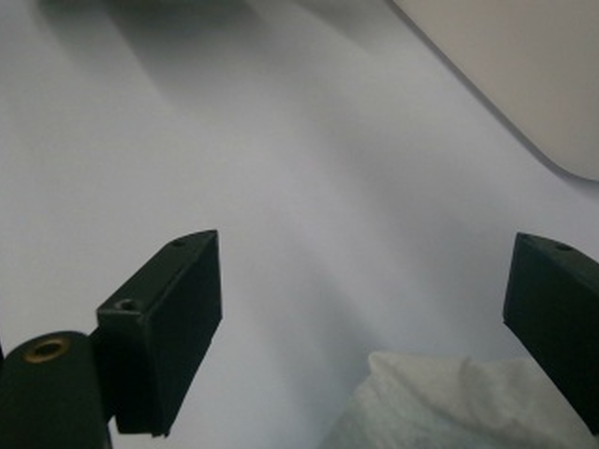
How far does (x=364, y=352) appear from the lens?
0.537 feet

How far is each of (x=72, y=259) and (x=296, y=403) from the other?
0.139 metres

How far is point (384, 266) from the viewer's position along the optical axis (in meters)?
0.179

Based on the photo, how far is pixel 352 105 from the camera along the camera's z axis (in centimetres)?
22.5

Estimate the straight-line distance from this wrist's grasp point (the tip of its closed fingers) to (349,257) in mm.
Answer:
73

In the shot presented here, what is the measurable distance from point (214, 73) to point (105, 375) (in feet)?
0.745

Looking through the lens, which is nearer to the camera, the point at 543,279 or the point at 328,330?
the point at 543,279

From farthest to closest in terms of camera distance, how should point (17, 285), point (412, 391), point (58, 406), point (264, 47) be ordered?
1. point (264, 47)
2. point (17, 285)
3. point (412, 391)
4. point (58, 406)

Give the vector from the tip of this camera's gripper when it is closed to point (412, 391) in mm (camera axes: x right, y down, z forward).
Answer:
(28, 57, 40)

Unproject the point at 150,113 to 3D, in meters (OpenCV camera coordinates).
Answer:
(-0.091, -0.068, 0.255)

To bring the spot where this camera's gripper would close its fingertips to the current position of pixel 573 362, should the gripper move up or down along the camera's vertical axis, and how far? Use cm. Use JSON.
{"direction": "down", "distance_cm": 1.9}

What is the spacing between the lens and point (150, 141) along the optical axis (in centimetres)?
24.3

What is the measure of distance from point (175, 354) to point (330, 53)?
0.716 feet

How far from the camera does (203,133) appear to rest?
23.8cm

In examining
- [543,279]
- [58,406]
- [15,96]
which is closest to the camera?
[58,406]

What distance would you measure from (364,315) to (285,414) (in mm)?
50

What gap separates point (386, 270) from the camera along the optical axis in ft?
0.583

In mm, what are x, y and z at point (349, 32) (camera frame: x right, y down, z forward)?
(31, -120, 252)

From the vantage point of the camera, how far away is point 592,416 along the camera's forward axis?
68 mm

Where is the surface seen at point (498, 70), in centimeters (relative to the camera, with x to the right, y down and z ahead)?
(9.2, -7.1, 18.2)

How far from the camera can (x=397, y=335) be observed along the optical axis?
6.45 inches

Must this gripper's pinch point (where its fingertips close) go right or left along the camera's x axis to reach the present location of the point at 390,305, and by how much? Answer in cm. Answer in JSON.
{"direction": "right", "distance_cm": 2.3}

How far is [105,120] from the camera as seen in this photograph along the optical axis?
260 millimetres

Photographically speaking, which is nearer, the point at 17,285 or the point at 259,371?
the point at 259,371

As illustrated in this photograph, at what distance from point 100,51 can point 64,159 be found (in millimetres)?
94

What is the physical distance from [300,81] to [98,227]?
0.456ft

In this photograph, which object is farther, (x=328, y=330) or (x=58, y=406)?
(x=328, y=330)
